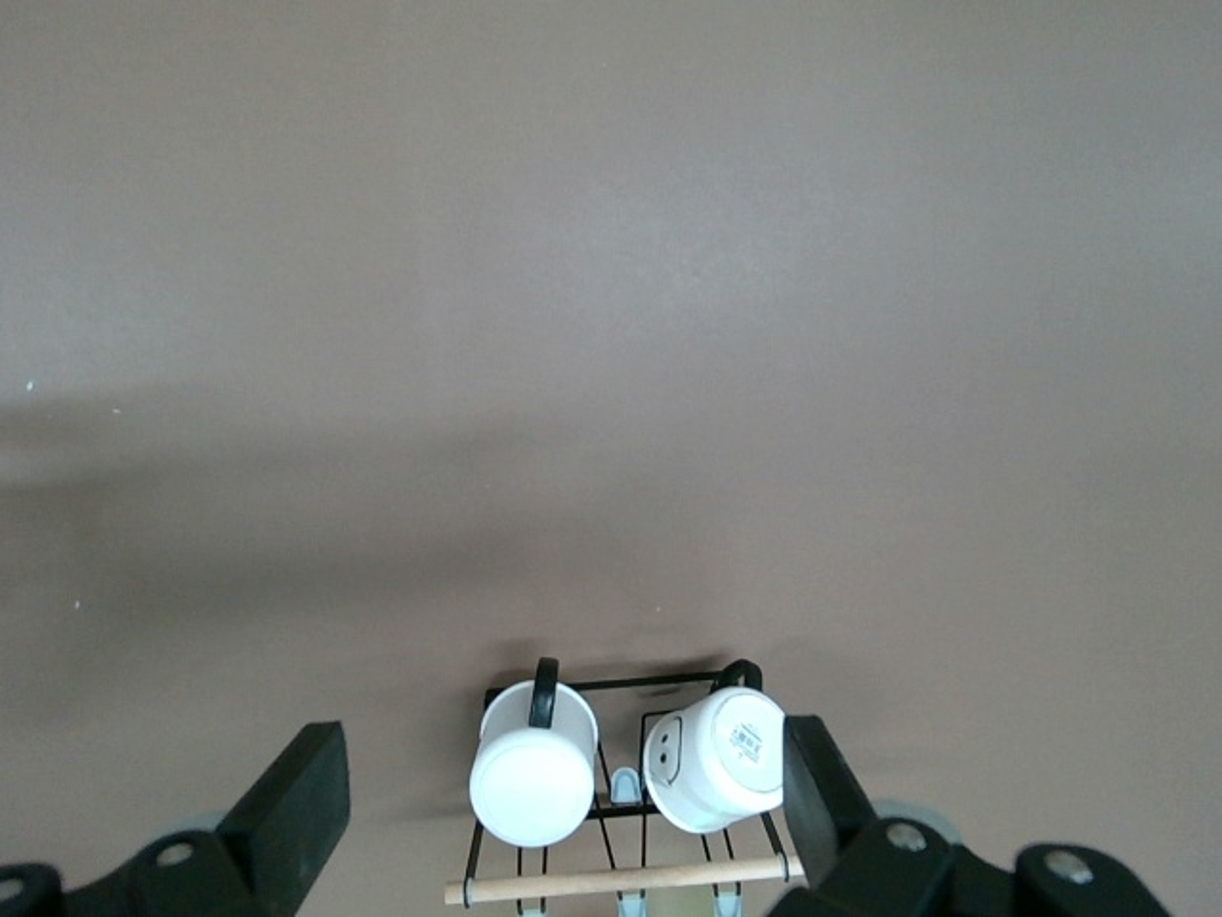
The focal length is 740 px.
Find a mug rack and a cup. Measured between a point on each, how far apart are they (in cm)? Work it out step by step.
Mug rack: at (621, 879), depth ≈ 53.2 cm
Cup: at (531, 774), depth ≈ 50.8 cm
Gap in the image plane ≈ 10.7 cm
Depth gap = 53.2 - 50.8 = 2.4 cm
Distance = sqrt(gap in the image plane^2 + depth gap^2) = sqrt(10.7^2 + 2.4^2) = 11.0 cm
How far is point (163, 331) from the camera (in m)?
0.59
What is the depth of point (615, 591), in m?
0.65
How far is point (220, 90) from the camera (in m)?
0.56
